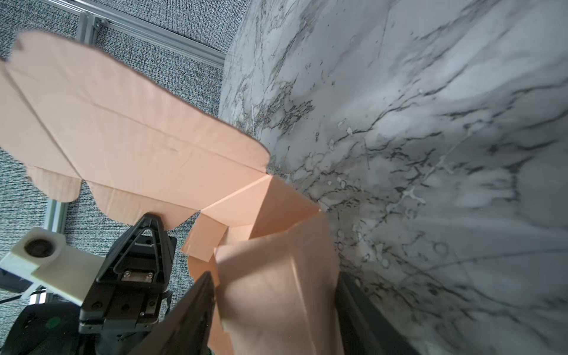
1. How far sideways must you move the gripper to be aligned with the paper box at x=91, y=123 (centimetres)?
9.4cm left
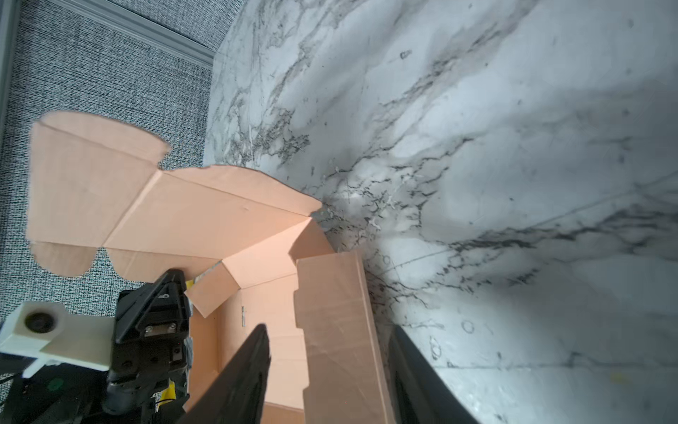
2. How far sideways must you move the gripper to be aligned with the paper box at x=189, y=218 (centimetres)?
9.8cm left
